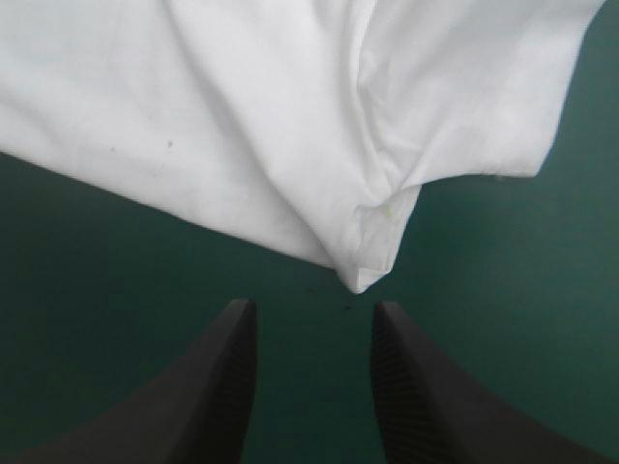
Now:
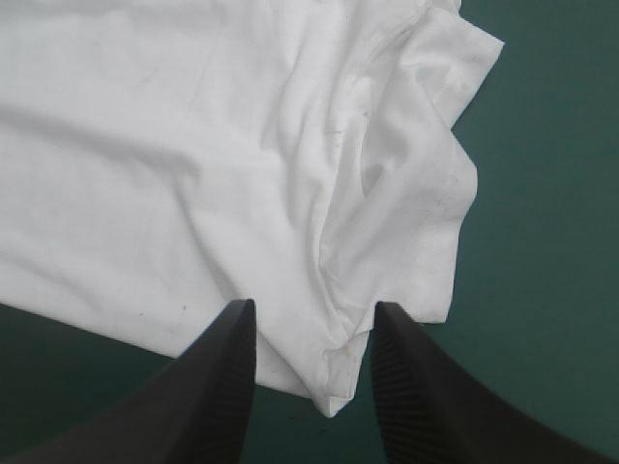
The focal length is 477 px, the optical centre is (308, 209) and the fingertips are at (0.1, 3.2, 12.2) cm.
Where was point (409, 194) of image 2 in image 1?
out of view
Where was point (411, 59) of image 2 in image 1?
out of view
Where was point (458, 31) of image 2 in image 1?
out of view
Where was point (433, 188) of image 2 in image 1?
out of view
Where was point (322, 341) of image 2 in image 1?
[354, 195]
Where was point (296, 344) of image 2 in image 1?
[318, 198]
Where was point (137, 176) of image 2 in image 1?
out of view
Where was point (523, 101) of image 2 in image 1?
out of view
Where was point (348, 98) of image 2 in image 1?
out of view
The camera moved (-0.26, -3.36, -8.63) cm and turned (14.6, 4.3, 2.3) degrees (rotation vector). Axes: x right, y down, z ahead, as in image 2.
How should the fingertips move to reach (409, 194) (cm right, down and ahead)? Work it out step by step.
Same point in image 1: out of view, so can't triangulate
Depth by eye ≈ 28.0 cm
Right of the camera = (x - centre x) · depth / focal length = (409 - 308) · 28.0 / 477 = 5.9 cm
Down from the camera = (y - centre y) · depth / focal length = (194 - 209) · 28.0 / 477 = -0.9 cm
Offset = (right, down, depth) - fingertips = (5.9, -0.9, 28.0) - (0.1, 3.2, 12.2) = (5.8, -4.1, 15.8) cm
Is that point where the fingertips would close? no
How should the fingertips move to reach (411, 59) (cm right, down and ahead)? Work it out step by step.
Same point in image 1: out of view, so can't triangulate
Depth by eye ≈ 27.4 cm
Right of the camera = (x - centre x) · depth / focal length = (411 - 308) · 27.4 / 477 = 5.9 cm
Down from the camera = (y - centre y) · depth / focal length = (59 - 209) · 27.4 / 477 = -8.6 cm
Offset = (right, down, depth) - fingertips = (5.9, -8.6, 27.4) - (0.1, 3.2, 12.2) = (5.8, -11.8, 15.2) cm
Is that point where the fingertips would close? no
